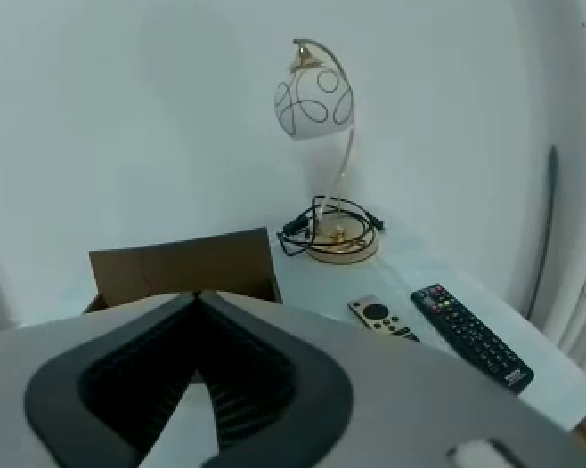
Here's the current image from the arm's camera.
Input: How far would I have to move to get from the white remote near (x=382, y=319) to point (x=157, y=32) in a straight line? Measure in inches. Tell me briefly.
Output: Roughly 28.8 inches in a straight line.
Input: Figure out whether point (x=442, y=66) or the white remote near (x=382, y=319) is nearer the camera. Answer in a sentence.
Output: The white remote near (x=382, y=319) is closer to the camera.
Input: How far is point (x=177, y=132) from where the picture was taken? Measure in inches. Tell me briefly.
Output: About 22.8 inches.
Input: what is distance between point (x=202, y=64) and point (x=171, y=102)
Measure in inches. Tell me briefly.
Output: Looks like 4.7 inches.
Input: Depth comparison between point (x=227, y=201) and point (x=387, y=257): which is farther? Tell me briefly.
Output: Farther: point (x=227, y=201)
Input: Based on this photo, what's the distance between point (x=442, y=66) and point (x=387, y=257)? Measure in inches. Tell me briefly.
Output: Roughly 20.8 inches in a straight line.
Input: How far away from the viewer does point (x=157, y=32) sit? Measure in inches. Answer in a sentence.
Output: I'd say 18.3 inches.
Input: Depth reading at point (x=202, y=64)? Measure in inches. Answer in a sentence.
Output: I'd say 20.6 inches.
